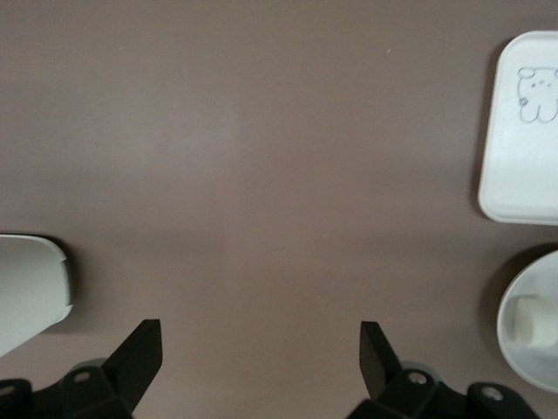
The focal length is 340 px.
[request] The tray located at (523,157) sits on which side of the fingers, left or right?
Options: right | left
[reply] right
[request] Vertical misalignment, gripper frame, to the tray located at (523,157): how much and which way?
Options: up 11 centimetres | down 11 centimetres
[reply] up 11 centimetres
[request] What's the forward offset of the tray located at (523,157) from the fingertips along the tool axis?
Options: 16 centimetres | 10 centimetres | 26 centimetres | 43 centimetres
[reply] 26 centimetres
